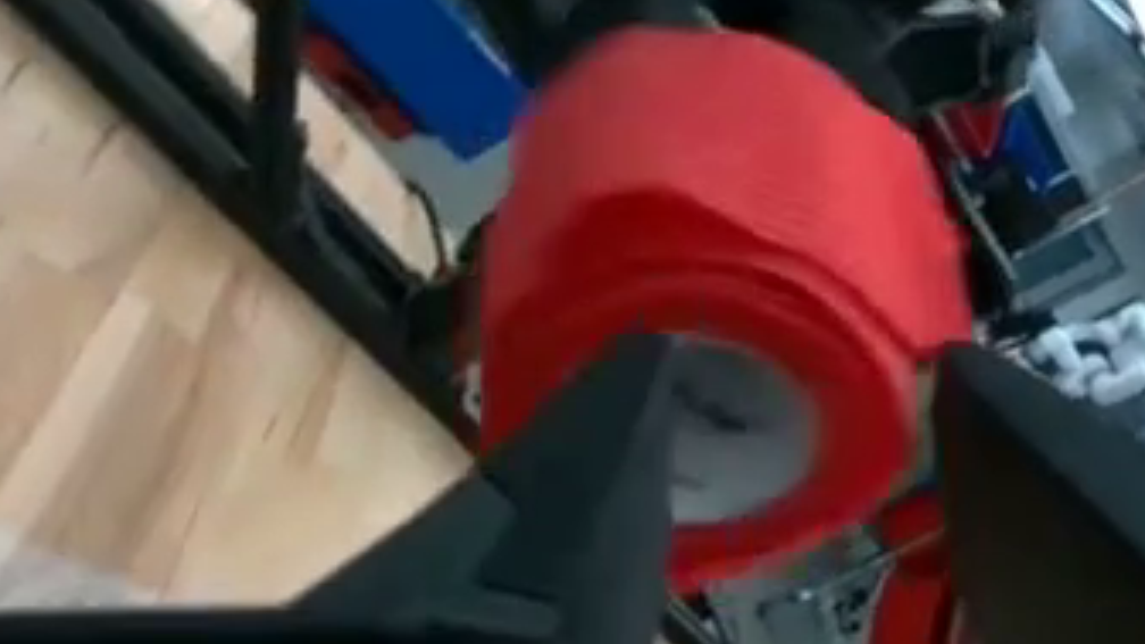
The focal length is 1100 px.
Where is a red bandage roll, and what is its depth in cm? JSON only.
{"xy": [717, 216], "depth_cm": 12.3}
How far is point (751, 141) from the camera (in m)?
0.135
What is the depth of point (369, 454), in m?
0.610
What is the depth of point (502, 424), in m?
0.130
